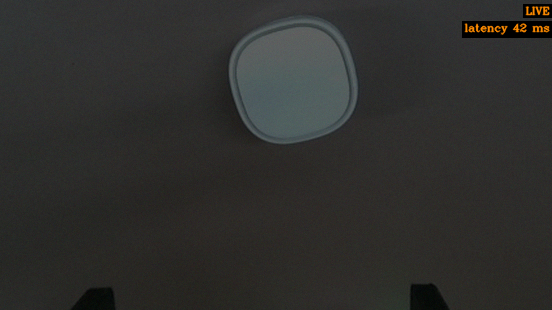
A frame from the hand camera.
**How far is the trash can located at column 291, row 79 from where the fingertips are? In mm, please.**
About 385 mm.

